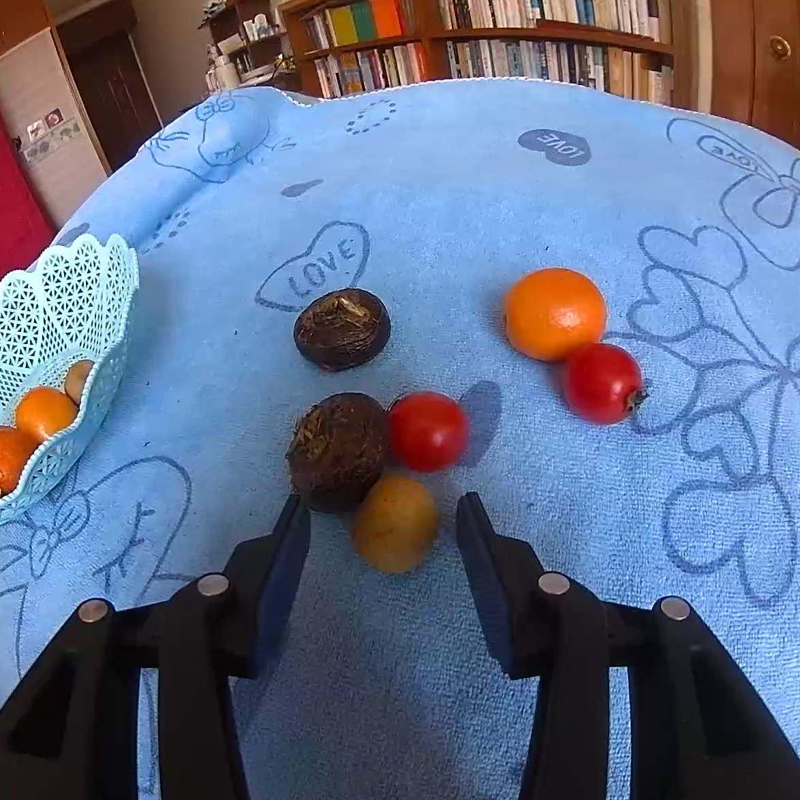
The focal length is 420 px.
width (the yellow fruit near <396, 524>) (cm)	2.4
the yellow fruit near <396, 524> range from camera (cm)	11.1
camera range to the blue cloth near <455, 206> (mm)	239
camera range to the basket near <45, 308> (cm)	23.2
